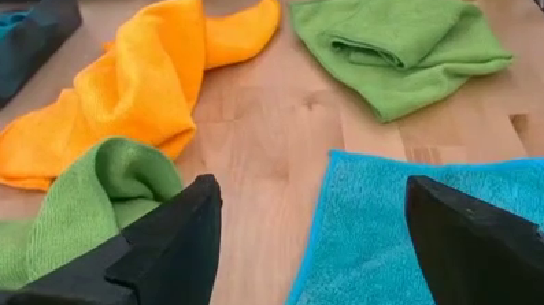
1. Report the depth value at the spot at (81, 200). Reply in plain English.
The z-distance from the camera to the spot at (81, 200) is 0.277 m.
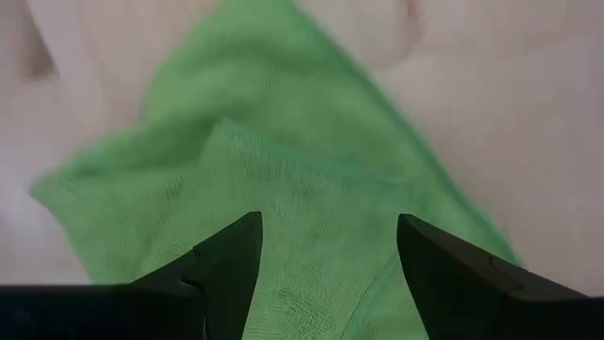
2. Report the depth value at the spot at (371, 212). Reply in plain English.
The z-distance from the camera to the spot at (371, 212) is 0.135 m.
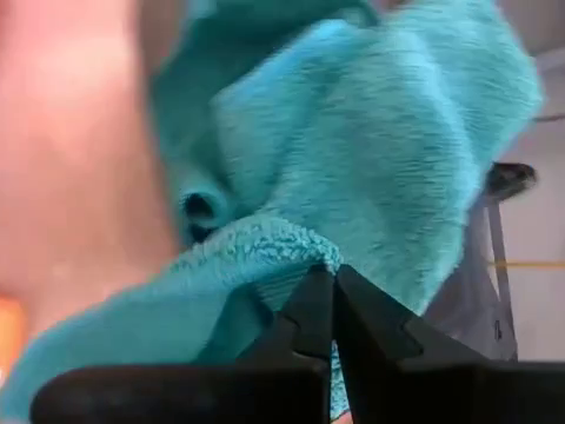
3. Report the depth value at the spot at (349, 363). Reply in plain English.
The z-distance from the camera to the spot at (349, 363) is 0.081 m.
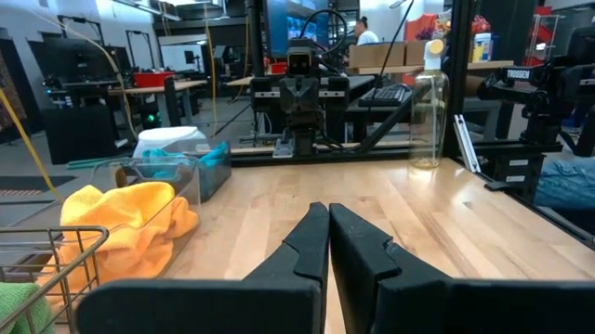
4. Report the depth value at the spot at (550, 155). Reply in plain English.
The z-distance from the camera to the spot at (550, 155) is 0.822 m.
